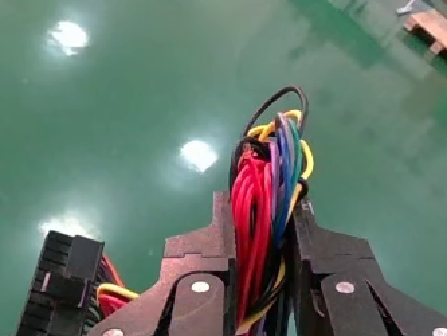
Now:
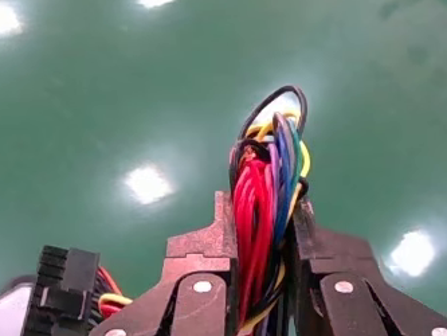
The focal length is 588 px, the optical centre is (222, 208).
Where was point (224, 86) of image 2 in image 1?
[128, 133]
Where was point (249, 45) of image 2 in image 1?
[151, 93]
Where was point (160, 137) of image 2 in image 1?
[63, 184]
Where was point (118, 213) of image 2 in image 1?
[21, 259]
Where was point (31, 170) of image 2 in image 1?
out of view
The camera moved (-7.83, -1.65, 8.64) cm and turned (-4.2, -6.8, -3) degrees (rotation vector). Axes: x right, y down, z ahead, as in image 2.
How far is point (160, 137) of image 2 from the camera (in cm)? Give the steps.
Match in image 1: (63, 184)
Lens distortion: small
Without the rotation = (63, 184) rotated by (4.2, 6.8, 3) degrees = (138, 135)
Parallax in x = 138 - 160 = -22 px
Pixels from centre = 138 - 222 = -84 px
Depth = (focal length * move right - pixels from centre * move ahead) / parallax = (588 * (-7.83) - (-84) * 8.64) / (-22) = (-4604.04 - (-725.76)) / (-22) = -3878.28 / (-22) = 176.3 cm
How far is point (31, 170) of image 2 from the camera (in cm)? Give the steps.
Match in image 1: out of view, so can't triangulate
Estimated depth: about 146.9 cm
